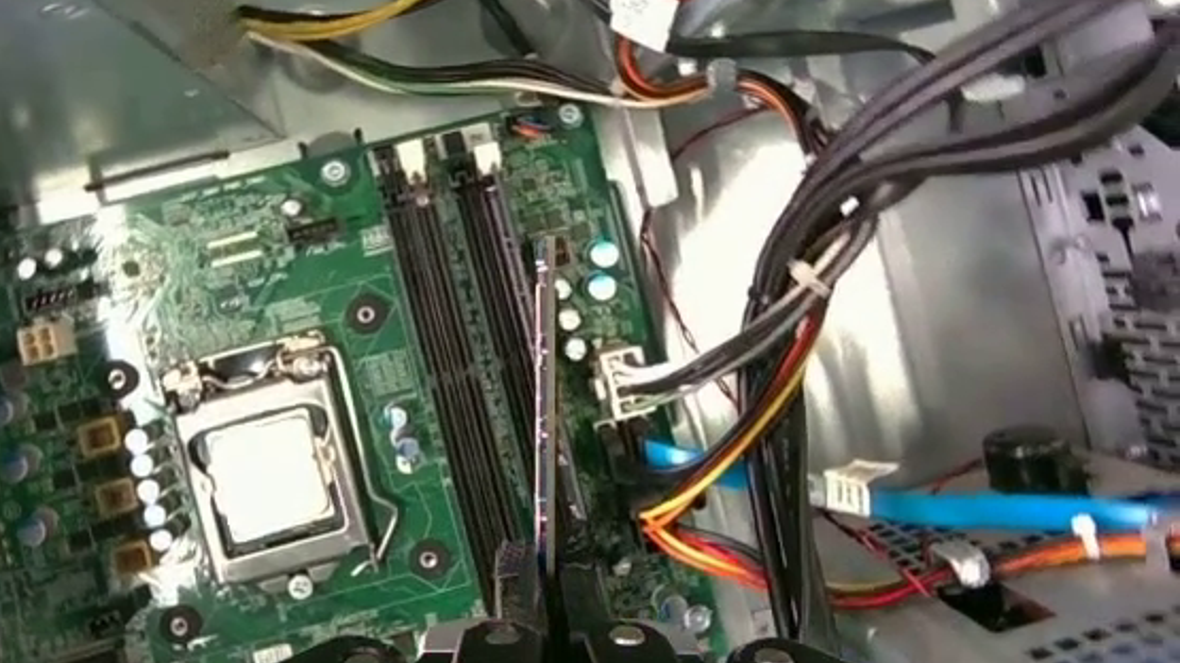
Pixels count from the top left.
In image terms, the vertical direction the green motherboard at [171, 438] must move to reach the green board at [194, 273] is up.
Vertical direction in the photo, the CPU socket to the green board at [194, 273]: up.
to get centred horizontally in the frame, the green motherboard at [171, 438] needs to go right.
